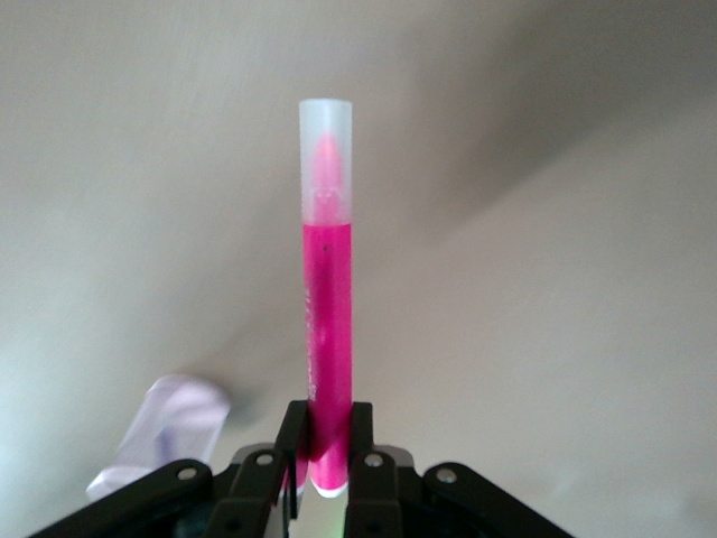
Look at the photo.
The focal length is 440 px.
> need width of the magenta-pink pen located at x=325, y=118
about 14 millimetres
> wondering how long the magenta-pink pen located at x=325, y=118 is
about 128 millimetres
